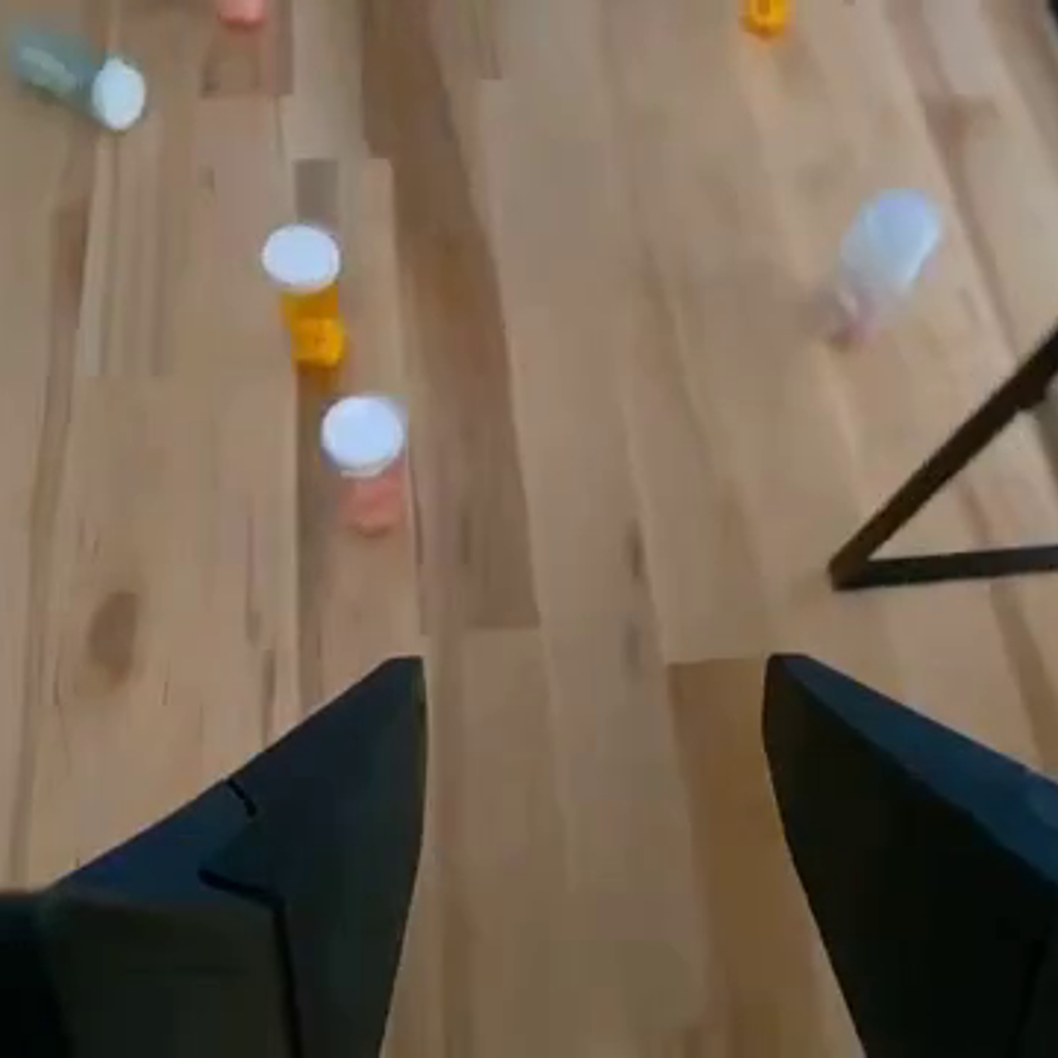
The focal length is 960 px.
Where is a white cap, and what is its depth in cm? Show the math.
Pixel: (362, 427)
Opposite edges: (321, 436), (404, 436)
Size in pixels = 404 - 321 = 83 px
True size ~ 2.6 cm
Depth = focal length * true size / size in pixels = 960 * 2.6 / 83 = 30.1 cm
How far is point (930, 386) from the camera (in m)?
0.406
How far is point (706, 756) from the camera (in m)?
0.336
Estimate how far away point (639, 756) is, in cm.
33.4
